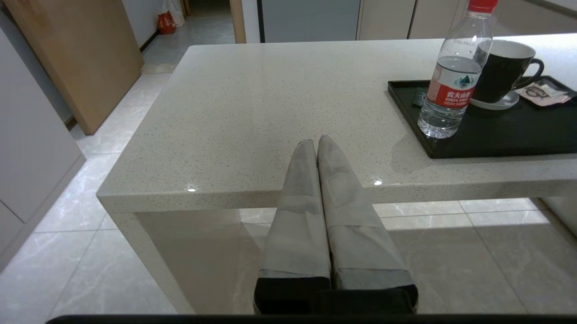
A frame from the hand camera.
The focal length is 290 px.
what is distance of the spot at [247, 114] to the camera

23.0 in

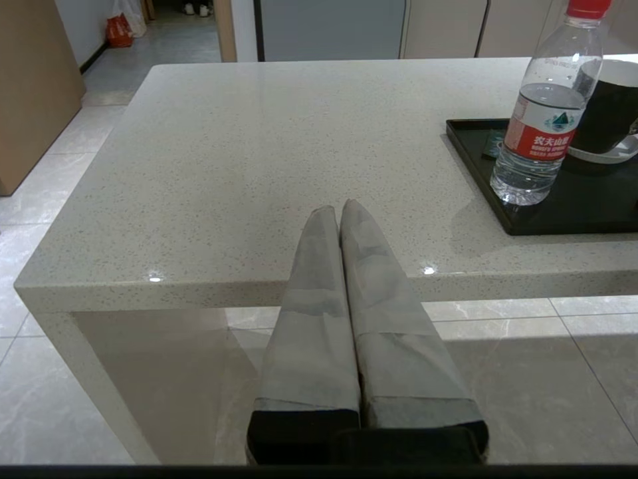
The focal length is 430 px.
what is distance of the spot at [17, 205] to the camera

80.4 in

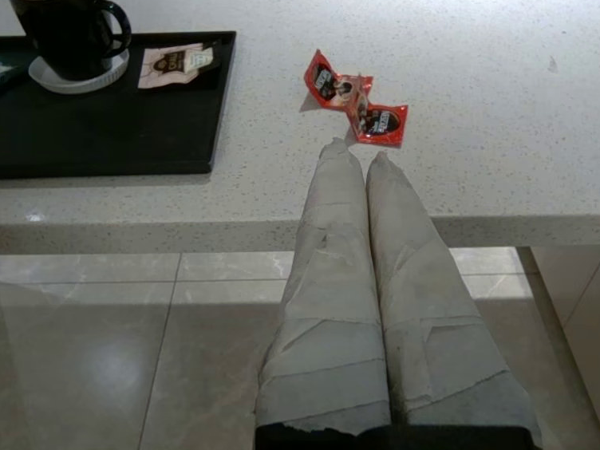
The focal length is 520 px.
what is distance of the spot at [230, 448] to the camera

47.5 in

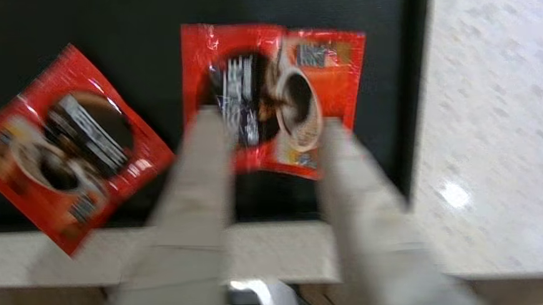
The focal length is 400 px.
what is distance of the spot at [50, 171] to the camera

6.4 in

